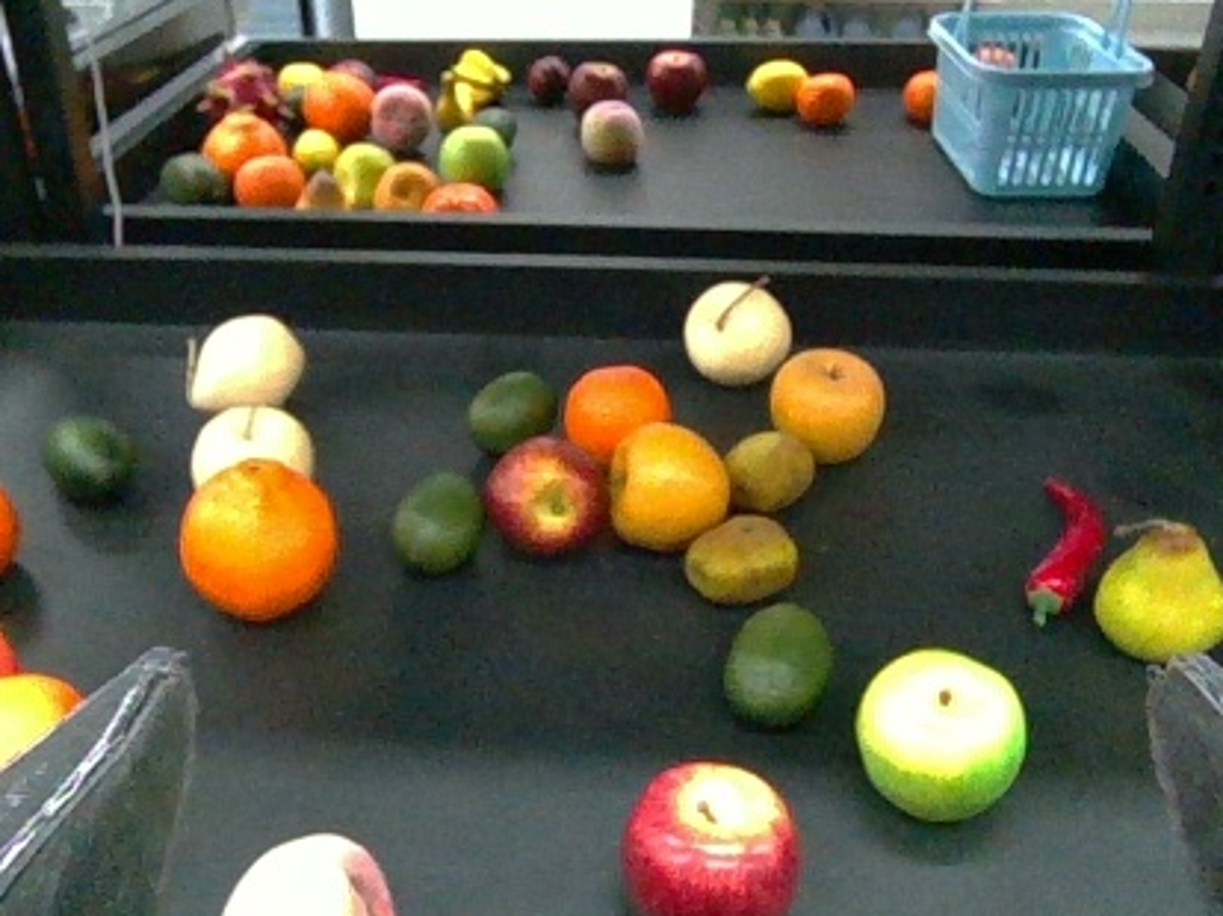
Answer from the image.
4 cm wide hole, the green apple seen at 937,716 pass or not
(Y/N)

N

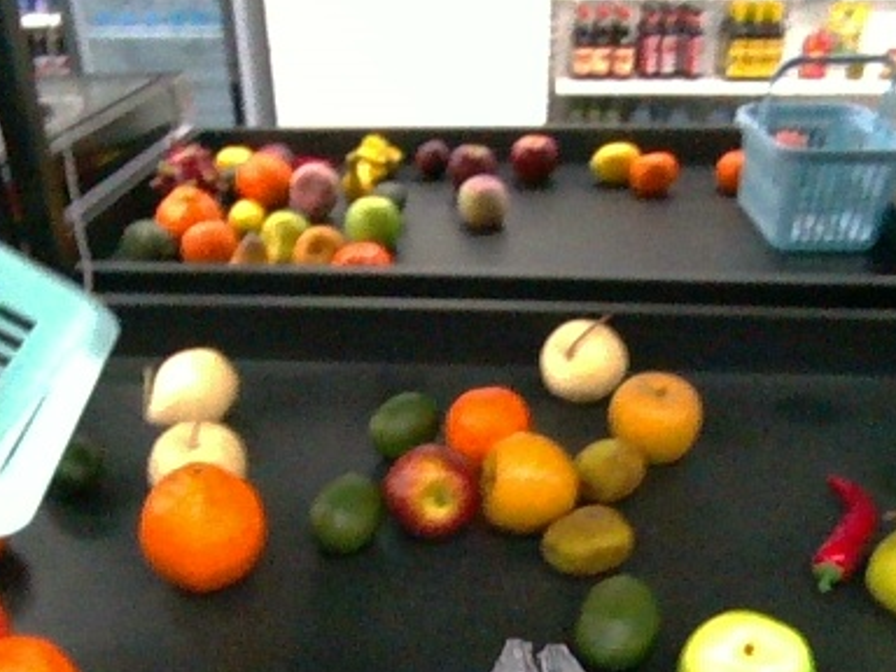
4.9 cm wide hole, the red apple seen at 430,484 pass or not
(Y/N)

N

